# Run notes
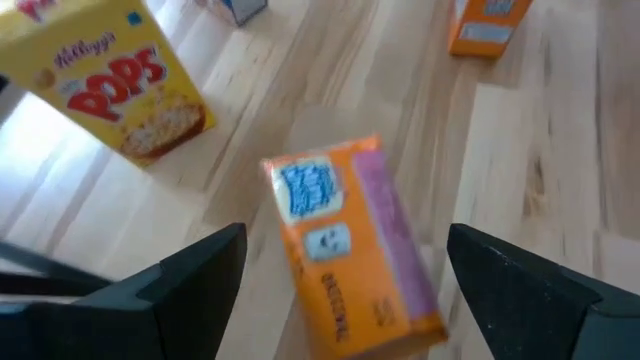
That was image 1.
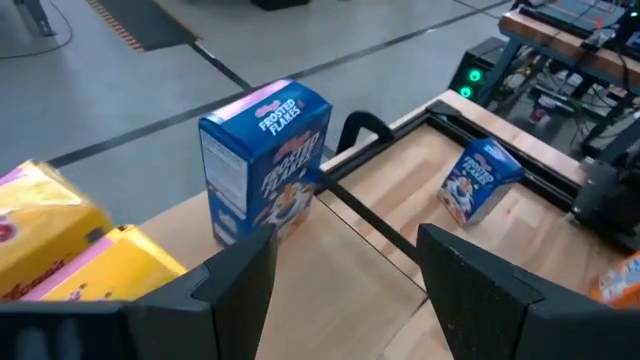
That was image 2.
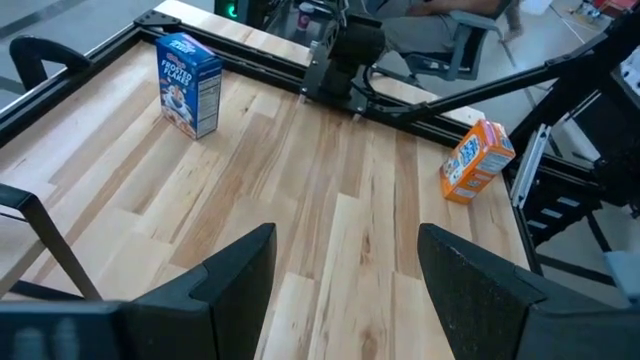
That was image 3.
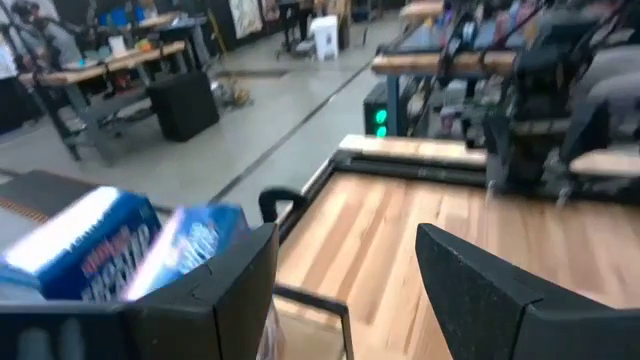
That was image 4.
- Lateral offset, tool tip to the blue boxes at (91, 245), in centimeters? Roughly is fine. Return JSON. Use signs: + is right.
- {"right_cm": -13}
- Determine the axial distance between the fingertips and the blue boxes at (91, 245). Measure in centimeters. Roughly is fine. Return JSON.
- {"result_cm": 5}
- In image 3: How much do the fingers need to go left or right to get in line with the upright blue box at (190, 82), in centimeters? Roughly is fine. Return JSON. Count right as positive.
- {"right_cm": -18}
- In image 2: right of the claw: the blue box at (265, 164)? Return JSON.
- {"result": false}
